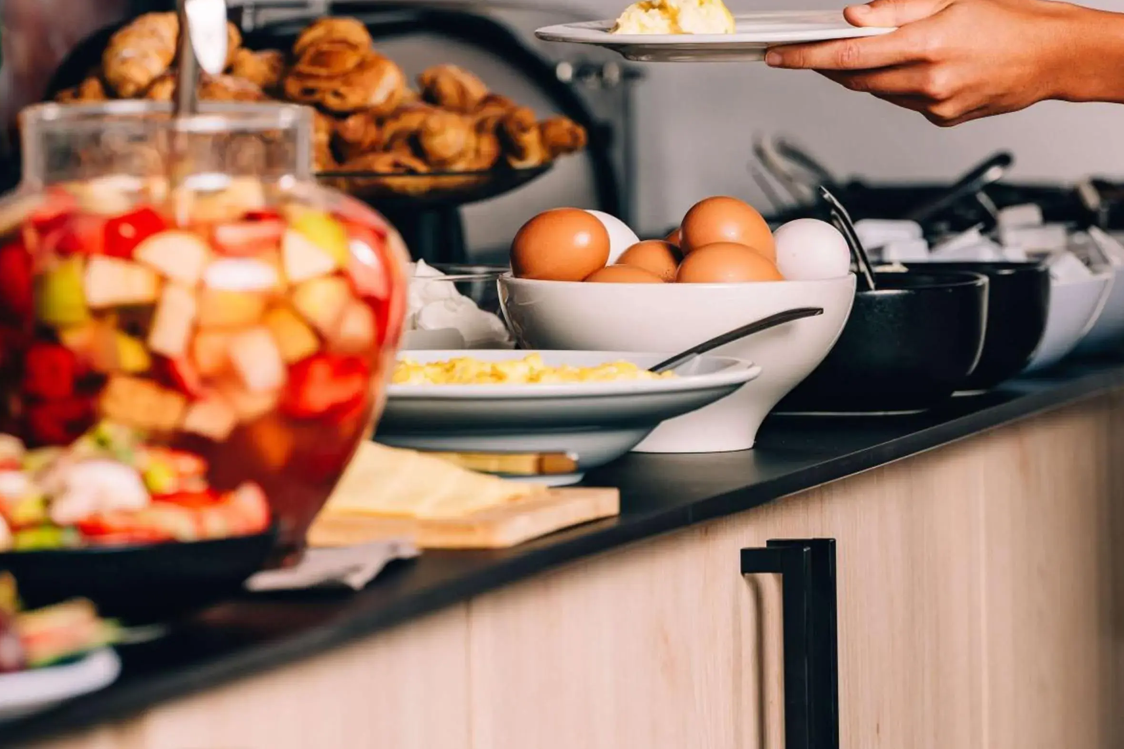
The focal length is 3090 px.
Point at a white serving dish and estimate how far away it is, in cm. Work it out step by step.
Position in the image: (551, 406)
Edge pixels: (381, 421), (757, 375)
Apparent size = √((757 - 381)² + (421 - 375)²) = 379 px
Actual size ≈ 22.0 cm
Depth = focal length · actual size / apparent size = 3090 · 22.0 / 379 = 179.4 cm
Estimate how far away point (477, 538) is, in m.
1.627
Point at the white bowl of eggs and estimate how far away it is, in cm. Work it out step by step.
Position in the image: (686, 300)
Edge pixels: (502, 277), (843, 323)
Apparent size = √((843 - 502)² + (323 - 277)²) = 344 px
Actual size ≈ 22.5 cm
Depth = focal length · actual size / apparent size = 3090 · 22.5 / 344 = 202.1 cm
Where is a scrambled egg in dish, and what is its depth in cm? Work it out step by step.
Position in the image: (515, 370)
Edge pixels: (394, 373), (673, 373)
Apparent size = 673 - 394 = 279 px
Actual size ≈ 16.6 cm
Depth = focal length · actual size / apparent size = 3090 · 16.6 / 279 = 183.8 cm
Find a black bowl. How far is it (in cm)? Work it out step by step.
Position in the image: (901, 346)
Edge pixels: (782, 411), (987, 289)
Apparent size = √((987 - 782)² + (411 - 289)²) = 239 px
Actual size ≈ 16.6 cm
Depth = focal length · actual size / apparent size = 3090 · 16.6 / 239 = 214.6 cm
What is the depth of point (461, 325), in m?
2.161
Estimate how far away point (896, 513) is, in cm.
207.5
